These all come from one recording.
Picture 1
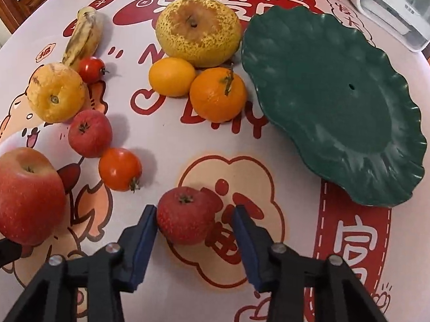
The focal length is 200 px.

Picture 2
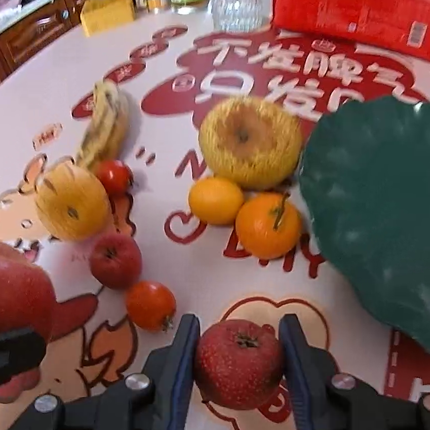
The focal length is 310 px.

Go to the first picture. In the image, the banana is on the left.
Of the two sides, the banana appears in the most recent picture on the left.
